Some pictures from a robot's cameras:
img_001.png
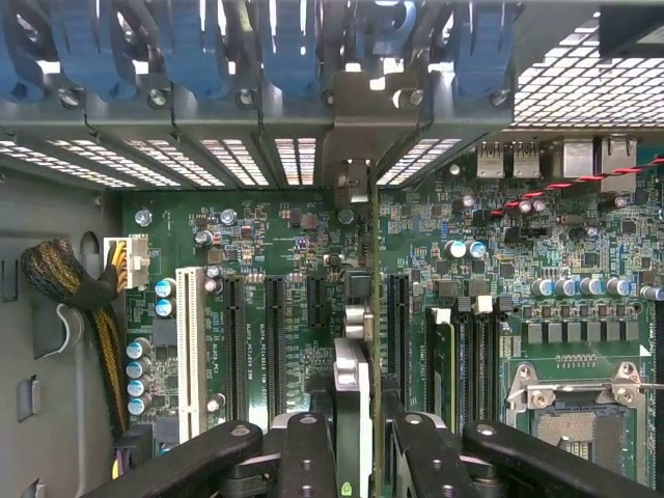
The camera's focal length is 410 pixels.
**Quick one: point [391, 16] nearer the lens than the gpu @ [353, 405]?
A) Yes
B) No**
A)

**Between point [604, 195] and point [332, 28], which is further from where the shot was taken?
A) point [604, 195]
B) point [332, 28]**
A)

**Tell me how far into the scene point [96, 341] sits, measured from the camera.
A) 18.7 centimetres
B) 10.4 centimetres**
A)

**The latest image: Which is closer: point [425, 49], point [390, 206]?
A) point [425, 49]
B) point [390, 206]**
A)

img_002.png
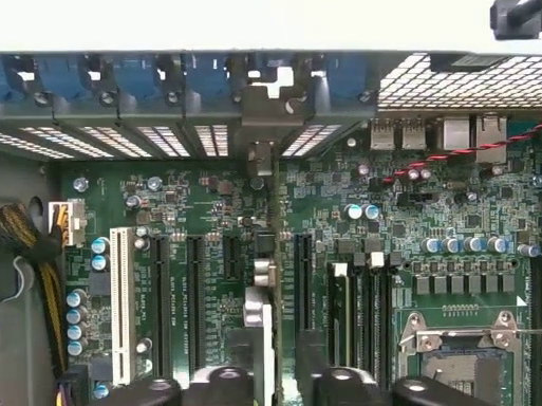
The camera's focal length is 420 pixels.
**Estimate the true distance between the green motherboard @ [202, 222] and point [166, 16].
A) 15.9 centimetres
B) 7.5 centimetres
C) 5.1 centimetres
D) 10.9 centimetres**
A)

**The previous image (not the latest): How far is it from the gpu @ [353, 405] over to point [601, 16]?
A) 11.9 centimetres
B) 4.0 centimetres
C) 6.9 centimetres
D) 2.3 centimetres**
A)

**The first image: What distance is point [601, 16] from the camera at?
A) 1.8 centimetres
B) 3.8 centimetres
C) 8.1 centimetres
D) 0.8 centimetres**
C)

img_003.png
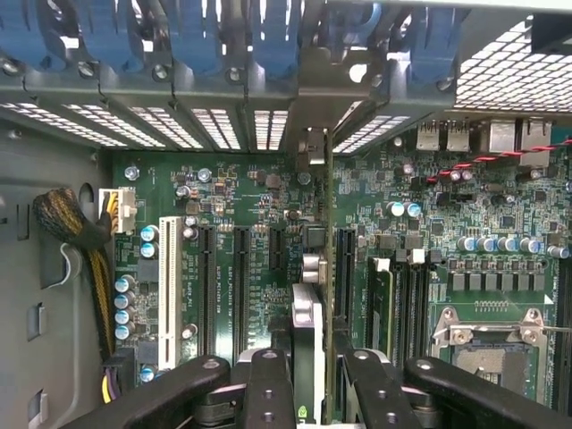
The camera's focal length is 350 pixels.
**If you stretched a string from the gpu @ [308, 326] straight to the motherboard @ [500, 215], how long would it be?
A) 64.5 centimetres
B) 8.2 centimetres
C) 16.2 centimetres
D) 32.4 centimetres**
C)

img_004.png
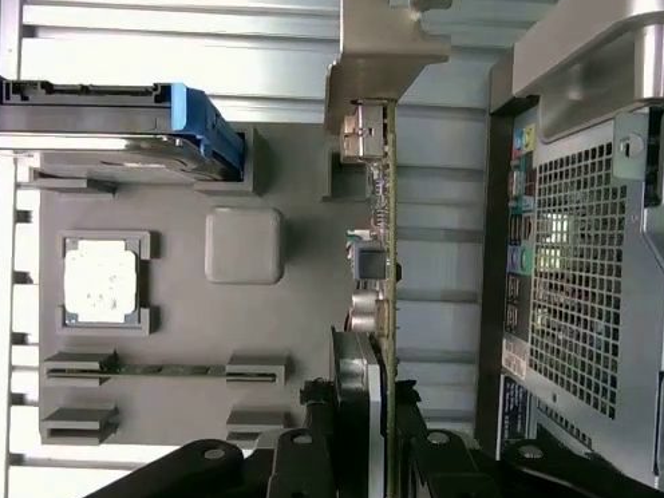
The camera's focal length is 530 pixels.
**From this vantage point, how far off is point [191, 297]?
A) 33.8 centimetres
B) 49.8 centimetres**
A)

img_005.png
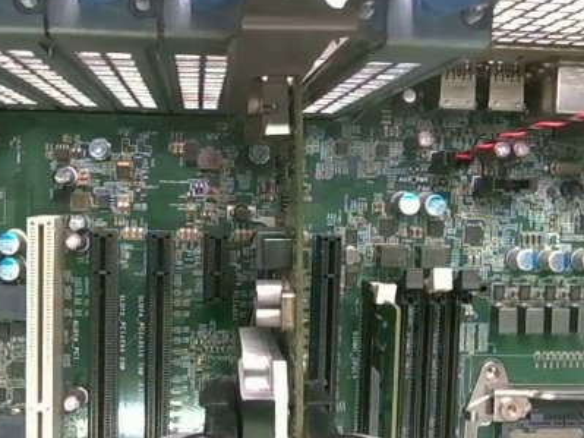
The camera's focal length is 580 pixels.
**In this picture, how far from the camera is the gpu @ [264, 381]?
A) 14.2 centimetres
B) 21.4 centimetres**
A)

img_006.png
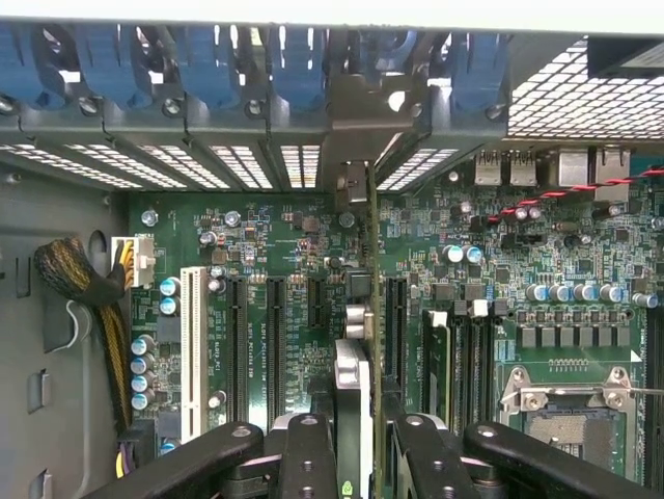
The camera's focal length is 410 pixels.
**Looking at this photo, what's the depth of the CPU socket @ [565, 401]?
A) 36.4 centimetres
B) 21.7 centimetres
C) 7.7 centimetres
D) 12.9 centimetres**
B)

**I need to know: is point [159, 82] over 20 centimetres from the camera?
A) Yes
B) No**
B)

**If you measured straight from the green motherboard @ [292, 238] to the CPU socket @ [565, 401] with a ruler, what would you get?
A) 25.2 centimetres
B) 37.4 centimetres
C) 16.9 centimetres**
C)

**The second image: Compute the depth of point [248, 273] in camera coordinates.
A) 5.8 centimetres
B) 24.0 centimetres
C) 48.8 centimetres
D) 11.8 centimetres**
B)

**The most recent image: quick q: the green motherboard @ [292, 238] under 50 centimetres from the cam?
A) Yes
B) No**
A)

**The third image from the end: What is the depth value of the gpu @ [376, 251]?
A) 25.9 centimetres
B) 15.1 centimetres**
B)

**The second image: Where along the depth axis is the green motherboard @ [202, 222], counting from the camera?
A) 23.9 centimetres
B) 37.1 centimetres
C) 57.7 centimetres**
A)

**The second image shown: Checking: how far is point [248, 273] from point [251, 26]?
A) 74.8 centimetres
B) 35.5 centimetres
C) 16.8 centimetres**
C)

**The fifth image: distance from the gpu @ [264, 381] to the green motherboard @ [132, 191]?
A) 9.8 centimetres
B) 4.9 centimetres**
A)

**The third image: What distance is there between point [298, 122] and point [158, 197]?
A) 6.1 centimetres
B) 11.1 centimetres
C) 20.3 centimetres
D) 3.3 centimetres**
B)

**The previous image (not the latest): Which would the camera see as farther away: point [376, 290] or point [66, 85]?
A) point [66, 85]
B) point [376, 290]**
B)

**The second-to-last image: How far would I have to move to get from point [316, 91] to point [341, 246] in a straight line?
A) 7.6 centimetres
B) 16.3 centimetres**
A)

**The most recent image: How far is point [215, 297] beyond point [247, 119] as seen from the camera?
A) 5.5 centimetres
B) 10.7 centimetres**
B)

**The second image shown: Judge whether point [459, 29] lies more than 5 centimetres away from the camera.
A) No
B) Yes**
B)

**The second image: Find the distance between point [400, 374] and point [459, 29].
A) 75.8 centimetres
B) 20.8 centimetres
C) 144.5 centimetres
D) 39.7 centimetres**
B)

